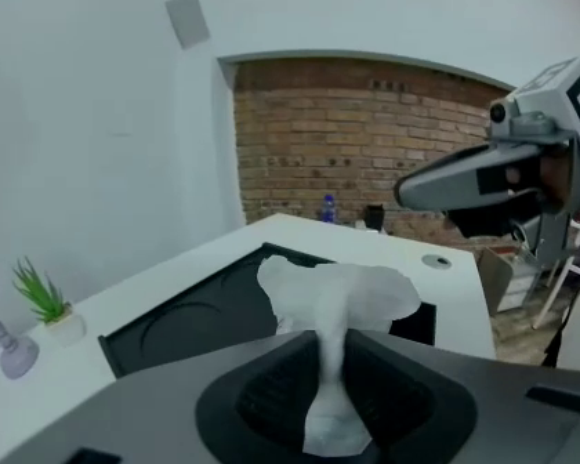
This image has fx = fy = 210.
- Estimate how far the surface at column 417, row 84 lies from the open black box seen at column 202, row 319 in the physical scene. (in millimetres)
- 1446 millimetres
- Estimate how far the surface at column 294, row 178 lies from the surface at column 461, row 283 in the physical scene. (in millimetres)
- 1044 millimetres
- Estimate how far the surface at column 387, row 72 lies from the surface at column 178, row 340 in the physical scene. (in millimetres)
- 1408 millimetres
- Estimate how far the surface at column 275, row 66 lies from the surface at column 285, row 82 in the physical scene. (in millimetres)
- 107 millimetres
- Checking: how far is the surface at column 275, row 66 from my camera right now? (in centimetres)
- 100.1 centimetres
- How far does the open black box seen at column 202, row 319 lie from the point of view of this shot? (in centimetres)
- 21.5 centimetres
